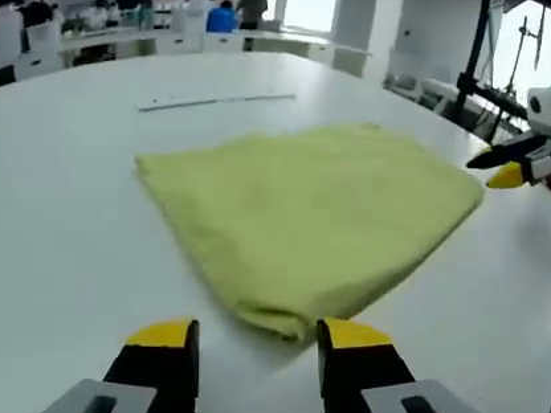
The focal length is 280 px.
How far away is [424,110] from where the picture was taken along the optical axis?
2.227 ft

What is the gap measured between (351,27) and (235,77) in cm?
417.9

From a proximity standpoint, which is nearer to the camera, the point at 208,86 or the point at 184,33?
the point at 208,86

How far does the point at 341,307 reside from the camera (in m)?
0.155

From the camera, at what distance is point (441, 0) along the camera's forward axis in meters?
3.215

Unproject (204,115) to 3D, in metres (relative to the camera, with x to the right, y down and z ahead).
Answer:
(-0.098, -0.127, 0.371)

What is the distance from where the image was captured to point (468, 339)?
5.63 inches

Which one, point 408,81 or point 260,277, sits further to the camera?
point 408,81

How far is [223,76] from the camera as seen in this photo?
589 mm

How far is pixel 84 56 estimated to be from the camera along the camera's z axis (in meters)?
3.205

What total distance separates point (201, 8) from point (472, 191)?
2469 mm

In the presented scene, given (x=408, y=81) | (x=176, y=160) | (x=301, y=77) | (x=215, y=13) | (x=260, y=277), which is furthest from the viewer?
(x=408, y=81)

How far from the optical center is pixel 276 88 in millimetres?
549

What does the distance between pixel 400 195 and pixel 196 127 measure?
251 mm

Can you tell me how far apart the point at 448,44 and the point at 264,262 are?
5198mm

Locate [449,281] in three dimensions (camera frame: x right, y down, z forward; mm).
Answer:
(137, 58, 185)

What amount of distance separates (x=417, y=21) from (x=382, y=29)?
41.20 inches

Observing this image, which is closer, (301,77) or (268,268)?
(268,268)

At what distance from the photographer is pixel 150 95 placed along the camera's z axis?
0.427 metres

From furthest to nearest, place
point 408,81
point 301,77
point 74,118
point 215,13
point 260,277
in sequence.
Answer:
point 408,81, point 215,13, point 301,77, point 74,118, point 260,277

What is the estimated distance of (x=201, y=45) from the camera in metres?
2.011

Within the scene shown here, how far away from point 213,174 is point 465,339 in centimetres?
24.3

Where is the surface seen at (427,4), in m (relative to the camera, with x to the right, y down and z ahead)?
(2.725, -3.485, 3.435)
